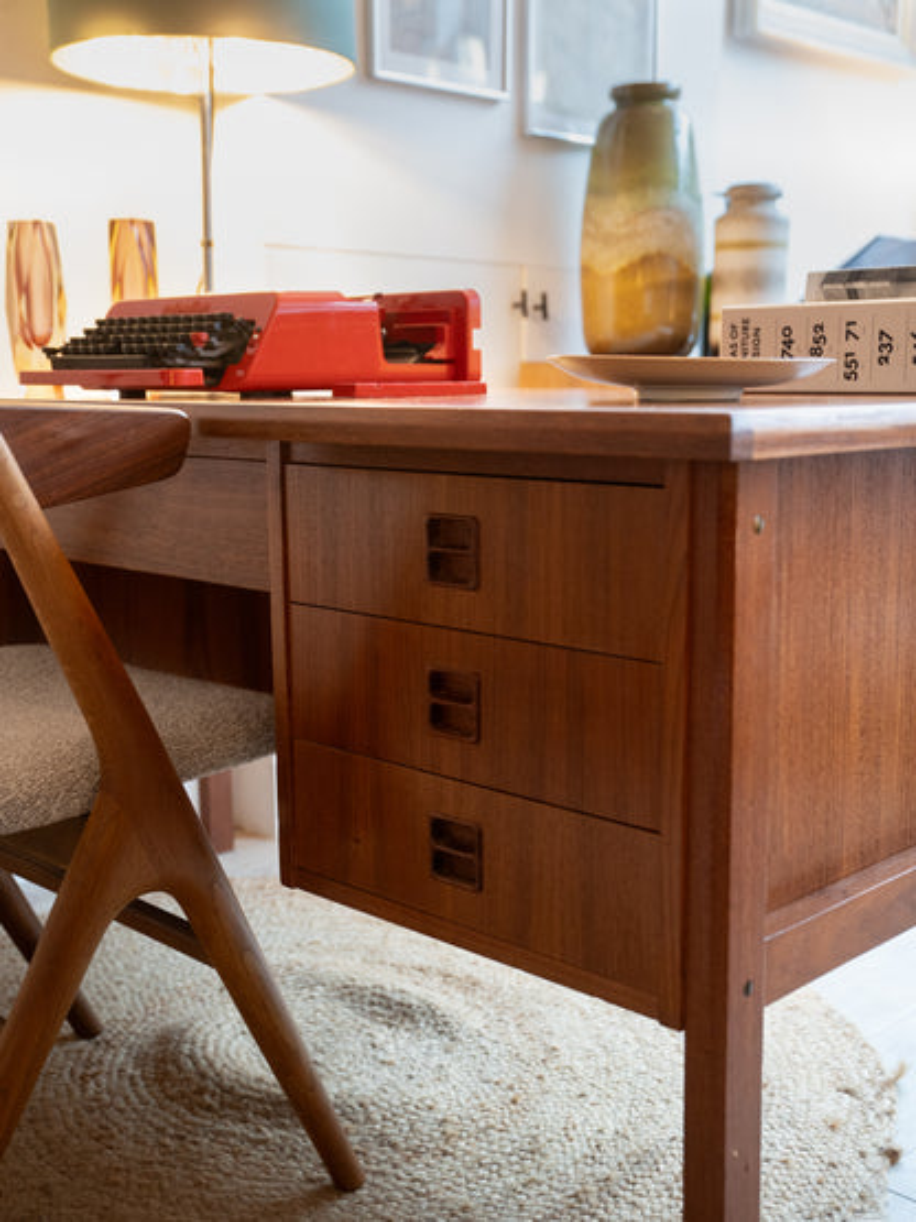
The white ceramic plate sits 1.50 m from the camera.
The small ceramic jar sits 2.13 m from the camera.
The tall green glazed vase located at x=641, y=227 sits 2.16 m from the camera.
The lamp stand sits 2.26 m from the camera.
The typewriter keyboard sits 1.79 m from the camera.
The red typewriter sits 1.75 m from the camera.
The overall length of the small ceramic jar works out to 0.18 m.
